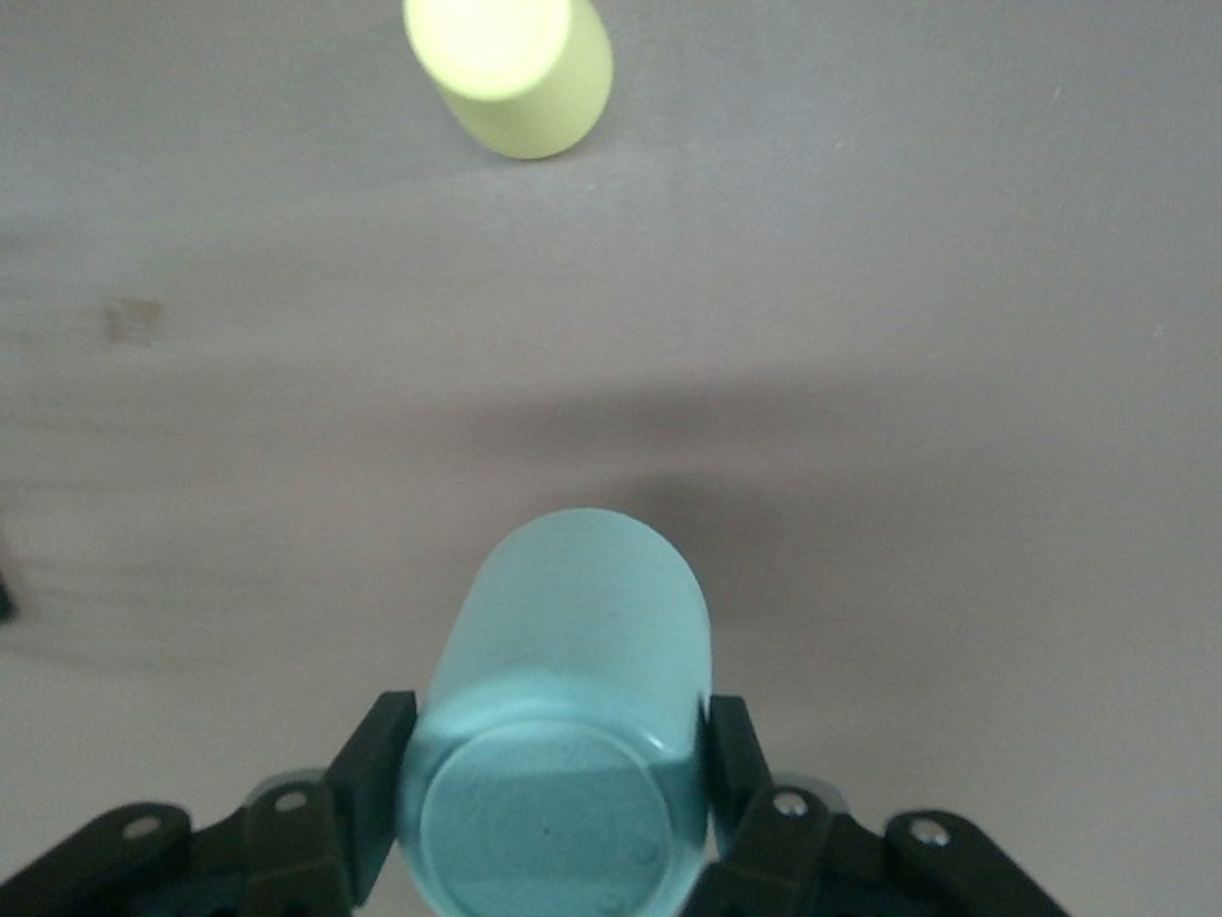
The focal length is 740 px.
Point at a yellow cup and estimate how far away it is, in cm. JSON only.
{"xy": [520, 67], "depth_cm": 25.3}
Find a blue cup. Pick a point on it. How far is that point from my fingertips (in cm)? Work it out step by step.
Where the fingertips would meet: at (567, 730), depth ~ 16.4 cm
Blue cup: at (554, 801), depth ~ 13.0 cm
Ahead = object depth - fingertip depth = 13.0 - 16.4 = -3.4 cm
Right of the fingertips ~ 0.0 cm
Down from the fingertips ~ 0.1 cm
Total distance = sqrt(ahead**2 + right**2 + down**2) = sqrt((-3.4)**2 + 0.0**2 + 0.1**2) = 3.4 cm
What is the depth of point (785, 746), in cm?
41.3
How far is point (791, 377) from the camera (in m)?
0.357
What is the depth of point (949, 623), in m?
0.388
